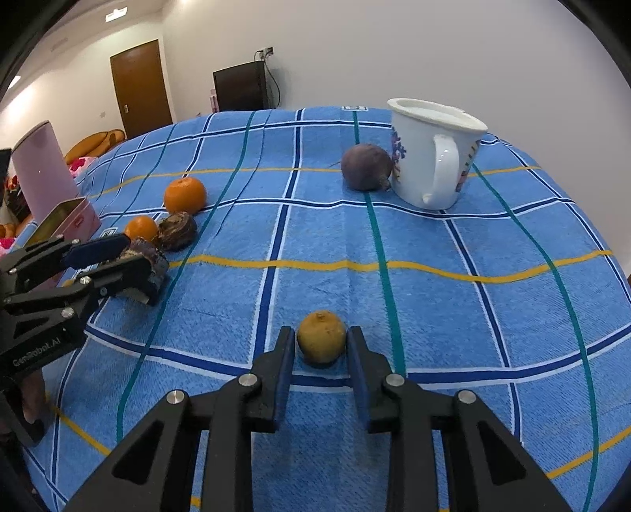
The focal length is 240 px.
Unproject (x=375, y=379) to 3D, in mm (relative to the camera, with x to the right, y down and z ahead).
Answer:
(20, 38, 77)

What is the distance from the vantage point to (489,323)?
129mm

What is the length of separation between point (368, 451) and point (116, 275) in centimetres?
16.3

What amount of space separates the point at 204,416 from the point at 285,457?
5.2 cm

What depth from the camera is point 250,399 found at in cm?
6.9

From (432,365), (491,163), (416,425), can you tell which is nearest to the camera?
(416,425)

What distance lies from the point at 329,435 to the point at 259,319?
0.076 m

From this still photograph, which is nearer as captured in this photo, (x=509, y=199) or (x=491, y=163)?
(x=509, y=199)

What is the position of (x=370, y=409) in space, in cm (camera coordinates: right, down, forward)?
(1.6, 4.3, 6.5)

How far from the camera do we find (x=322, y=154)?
27.8 centimetres

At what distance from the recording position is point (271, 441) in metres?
0.092

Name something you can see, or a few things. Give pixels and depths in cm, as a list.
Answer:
- yellow fruit (322, 342): 10.9 cm

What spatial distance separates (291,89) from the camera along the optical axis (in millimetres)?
1295

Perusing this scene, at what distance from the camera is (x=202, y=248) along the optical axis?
7.08 inches

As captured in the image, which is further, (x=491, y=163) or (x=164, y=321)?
(x=491, y=163)

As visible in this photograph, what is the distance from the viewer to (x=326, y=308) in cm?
14.1

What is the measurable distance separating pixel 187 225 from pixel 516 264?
27.7cm

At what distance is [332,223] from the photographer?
0.635ft
